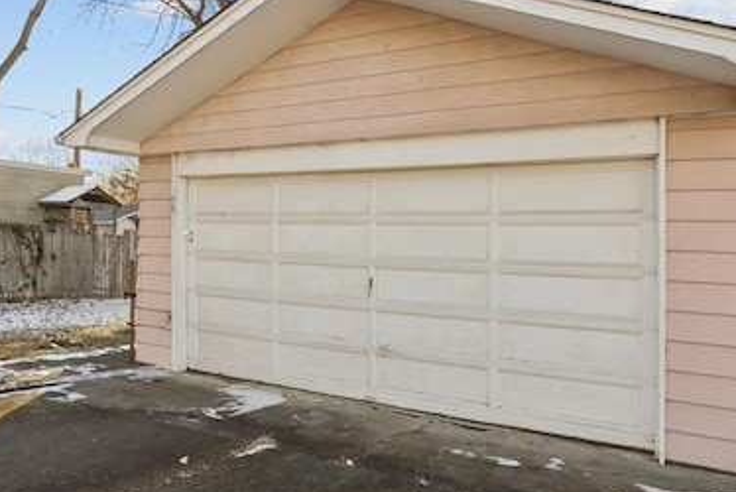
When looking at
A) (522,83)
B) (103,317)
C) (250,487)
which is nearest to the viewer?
(250,487)

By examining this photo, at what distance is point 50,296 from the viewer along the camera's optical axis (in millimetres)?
13995

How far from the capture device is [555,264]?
434cm

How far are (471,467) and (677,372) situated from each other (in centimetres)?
144

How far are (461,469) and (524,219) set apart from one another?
1.80 m

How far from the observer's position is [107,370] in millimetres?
6727

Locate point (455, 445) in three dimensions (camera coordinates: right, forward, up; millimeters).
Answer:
(615, 4249, -1374)

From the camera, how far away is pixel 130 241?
15.2 metres

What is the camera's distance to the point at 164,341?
670 cm

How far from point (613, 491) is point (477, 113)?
8.80ft

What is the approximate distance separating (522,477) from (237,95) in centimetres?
421

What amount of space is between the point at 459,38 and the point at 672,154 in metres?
1.77

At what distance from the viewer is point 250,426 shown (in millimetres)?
4788

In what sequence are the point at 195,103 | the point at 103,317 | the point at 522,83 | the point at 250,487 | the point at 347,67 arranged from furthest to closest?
the point at 103,317
the point at 195,103
the point at 347,67
the point at 522,83
the point at 250,487

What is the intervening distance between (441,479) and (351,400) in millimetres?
1756

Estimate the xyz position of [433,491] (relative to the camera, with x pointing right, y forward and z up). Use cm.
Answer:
(39, 354, -140)

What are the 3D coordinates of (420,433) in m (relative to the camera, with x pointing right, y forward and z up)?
(0.39, 4.52, -1.37)

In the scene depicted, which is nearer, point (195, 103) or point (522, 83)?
point (522, 83)

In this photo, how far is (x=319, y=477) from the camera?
12.4 ft

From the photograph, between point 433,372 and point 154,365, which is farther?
point 154,365

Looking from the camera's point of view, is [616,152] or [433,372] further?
[433,372]

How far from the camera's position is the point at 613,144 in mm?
4030

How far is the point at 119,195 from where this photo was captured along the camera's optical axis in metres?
32.5
